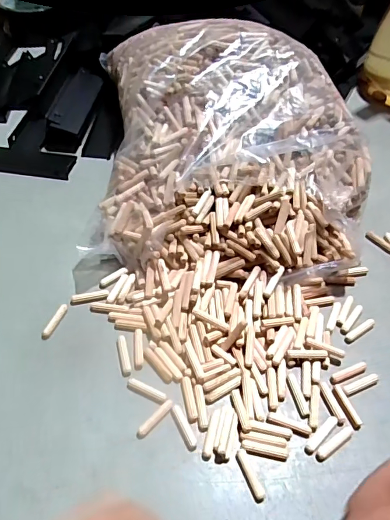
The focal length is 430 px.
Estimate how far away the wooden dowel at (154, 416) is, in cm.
28.2
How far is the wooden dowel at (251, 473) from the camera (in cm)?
26.3
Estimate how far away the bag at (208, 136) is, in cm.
40.0
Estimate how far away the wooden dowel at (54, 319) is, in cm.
32.3
